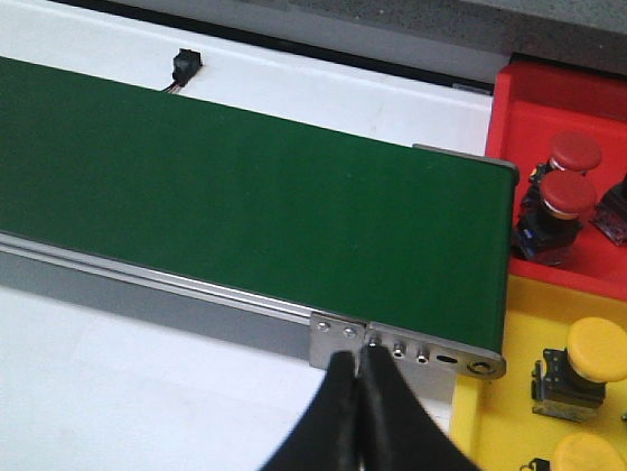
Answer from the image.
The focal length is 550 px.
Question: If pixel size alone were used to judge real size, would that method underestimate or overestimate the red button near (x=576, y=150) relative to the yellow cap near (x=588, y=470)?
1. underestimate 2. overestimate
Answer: 1. underestimate

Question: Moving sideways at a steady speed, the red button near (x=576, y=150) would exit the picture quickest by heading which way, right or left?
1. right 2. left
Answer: 1. right

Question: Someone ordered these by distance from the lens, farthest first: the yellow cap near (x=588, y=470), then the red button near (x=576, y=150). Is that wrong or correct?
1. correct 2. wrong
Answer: 2. wrong

